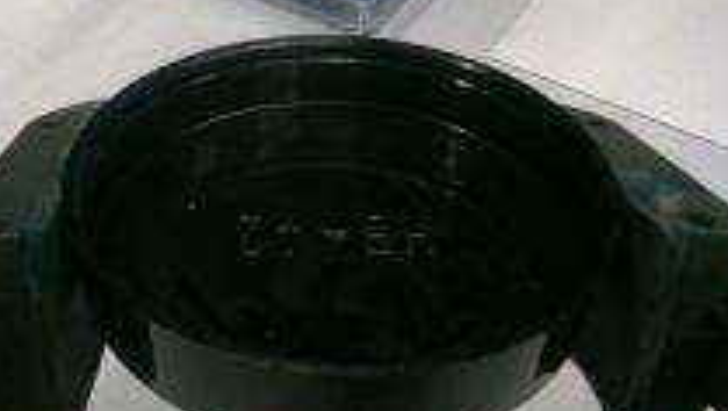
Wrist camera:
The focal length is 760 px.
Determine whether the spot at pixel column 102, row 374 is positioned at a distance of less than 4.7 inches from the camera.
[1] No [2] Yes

1

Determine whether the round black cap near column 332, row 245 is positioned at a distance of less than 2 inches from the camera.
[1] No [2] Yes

1

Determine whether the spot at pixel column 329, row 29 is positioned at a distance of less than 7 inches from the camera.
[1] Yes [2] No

2

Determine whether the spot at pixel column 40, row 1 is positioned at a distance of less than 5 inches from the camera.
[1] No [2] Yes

1

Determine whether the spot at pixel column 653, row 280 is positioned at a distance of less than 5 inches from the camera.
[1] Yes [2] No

1

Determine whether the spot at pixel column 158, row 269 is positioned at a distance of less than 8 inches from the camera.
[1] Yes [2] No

1

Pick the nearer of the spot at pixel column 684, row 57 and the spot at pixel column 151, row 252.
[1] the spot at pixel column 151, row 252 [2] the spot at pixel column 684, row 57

1

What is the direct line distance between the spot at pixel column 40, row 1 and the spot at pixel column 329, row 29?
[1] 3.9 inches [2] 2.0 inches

1

